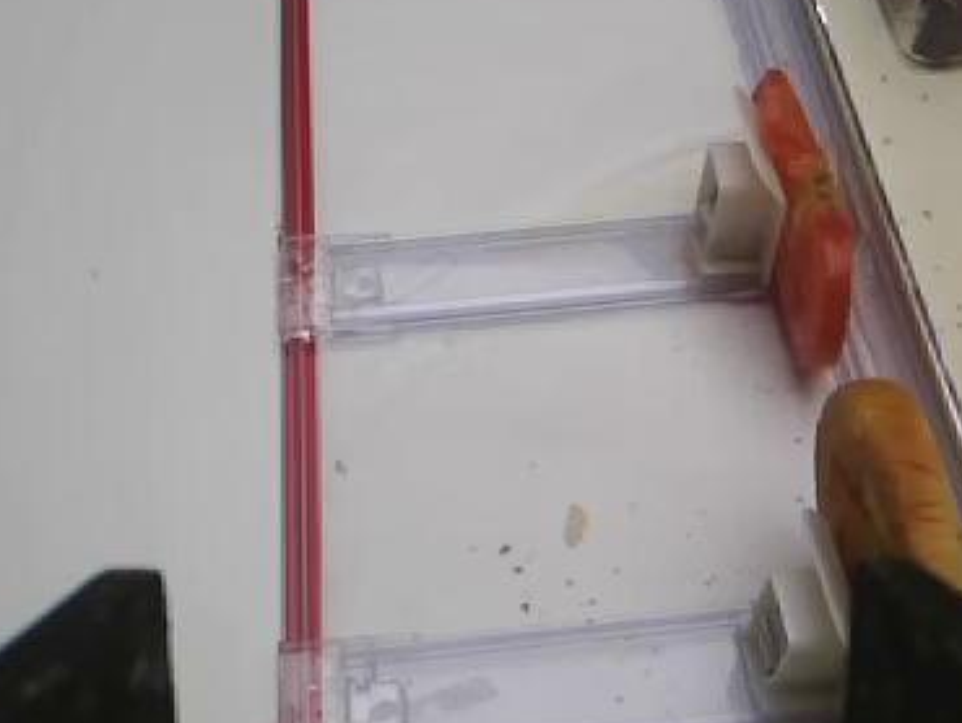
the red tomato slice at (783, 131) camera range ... 37 centimeters
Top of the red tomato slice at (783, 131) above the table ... 6 centimeters
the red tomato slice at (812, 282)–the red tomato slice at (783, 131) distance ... 5 centimeters
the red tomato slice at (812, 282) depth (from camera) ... 35 centimeters
